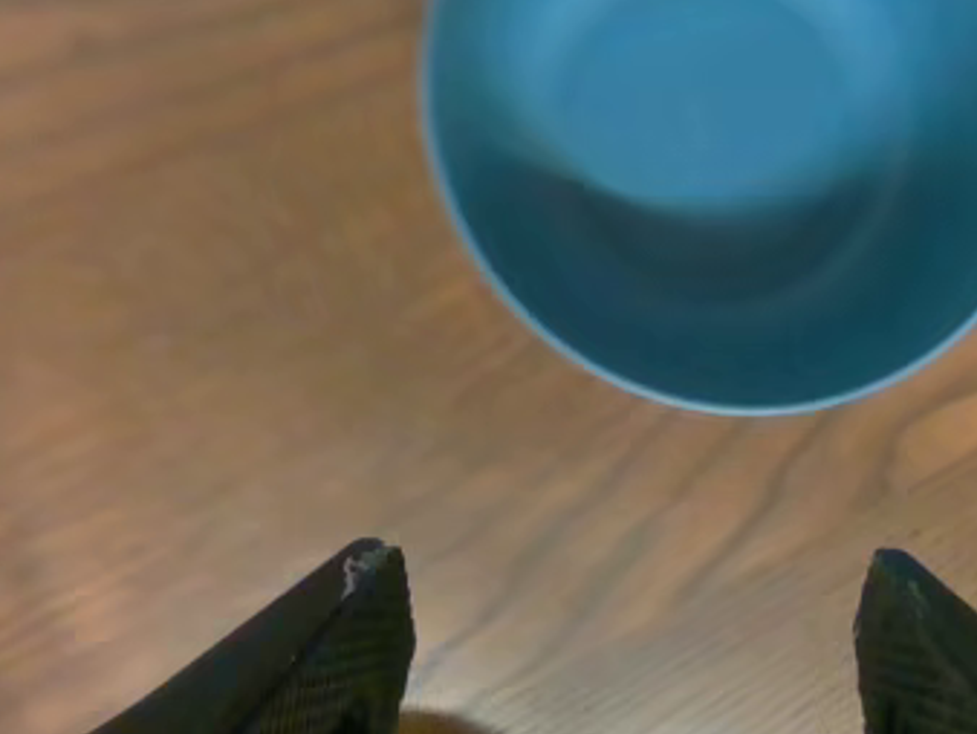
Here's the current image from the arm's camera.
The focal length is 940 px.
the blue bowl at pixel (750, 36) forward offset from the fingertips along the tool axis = 24.2 centimeters
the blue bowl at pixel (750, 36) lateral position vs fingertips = 4.0 centimeters right
